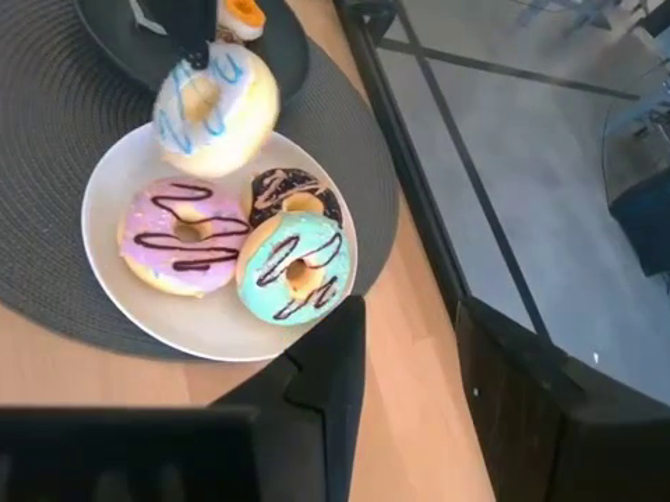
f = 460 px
For a person standing opposite the camera and facing it, which side of the teal donut seen at 303,255 is the pink donut seen at 184,229 on from their point of view, right or left?
Right.
Someone told to hand over the left one of the pink donut seen at 184,229 and the teal donut seen at 303,255, as seen in this photo, gives the pink donut seen at 184,229. Was that wrong?
No.
